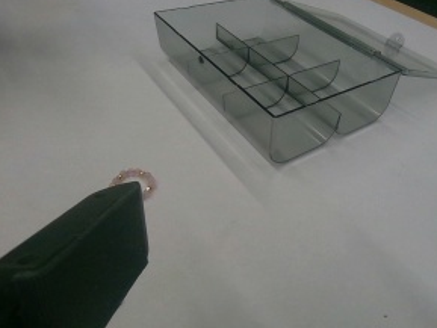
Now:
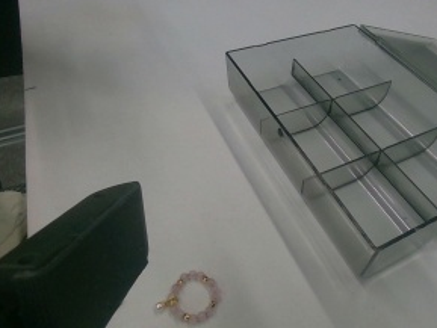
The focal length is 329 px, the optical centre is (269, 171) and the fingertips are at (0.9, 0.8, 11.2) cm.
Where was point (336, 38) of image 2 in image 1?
[251, 6]
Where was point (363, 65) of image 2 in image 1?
[277, 29]
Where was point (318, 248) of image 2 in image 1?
[240, 150]
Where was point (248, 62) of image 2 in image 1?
[175, 20]
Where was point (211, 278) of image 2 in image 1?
[146, 172]
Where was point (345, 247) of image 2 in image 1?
[261, 143]
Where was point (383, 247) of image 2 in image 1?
[280, 116]
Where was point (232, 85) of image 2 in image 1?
[163, 43]
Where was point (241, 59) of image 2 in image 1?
[168, 17]
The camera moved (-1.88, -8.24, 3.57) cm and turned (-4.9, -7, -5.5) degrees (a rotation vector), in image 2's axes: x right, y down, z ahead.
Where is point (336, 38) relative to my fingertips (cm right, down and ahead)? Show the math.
In image 1: (251, 6)
Lens distortion: small
Without the rotation = (251, 6) rotated by (4.9, 7, 5.5) degrees = (309, -31)
Shift in y = -31 - 38 = -69 px
Pixels from centre = -31 - 171 = -202 px
Depth = (focal length * move down - pixels from centre * move ahead) / shift = (329 * (-8.24) - (-202) * 3.57) / (-69) = (-2710.96 - (-721.14)) / (-69) = -1989.82 / (-69) = 28.8 cm
Right of the camera = (x - centre x) * depth / focal length = (336 - 269) * 28.8 / 329 = 5.9 cm
Down from the camera = (y - centre y) * depth / focal length = (38 - 171) * 28.8 / 329 = -11.6 cm
From the fingertips = (right, down, depth) - fingertips = (5.9, -11.6, 28.8) - (0.9, 0.8, 11.2) = (5.0, -12.4, 17.6) cm
Between the fingers? no
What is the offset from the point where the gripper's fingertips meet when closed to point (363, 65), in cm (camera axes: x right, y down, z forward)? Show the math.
In image 1: (277, 29)
Lens distortion: small
Without the rotation = (277, 29) rotated by (4.9, 7, 5.5) degrees = (335, -4)
Shift in y = -4 - 65 = -69 px
Pixels from centre = -4 - 171 = -175 px
Depth = (focal length * move down - pixels from centre * move ahead) / shift = (329 * (-8.24) - (-175) * 3.57) / (-69) = (-2710.96 - (-624.75)) / (-69) = -2086.21 / (-69) = 30.2 cm
Right of the camera = (x - centre x) * depth / focal length = (363 - 269) * 30.2 / 329 = 8.6 cm
Down from the camera = (y - centre y) * depth / focal length = (65 - 171) * 30.2 / 329 = -9.7 cm
From the fingertips = (right, down, depth) - fingertips = (8.6, -9.7, 30.2) - (0.9, 0.8, 11.2) = (7.7, -10.5, 19.0) cm
Between the fingers? no
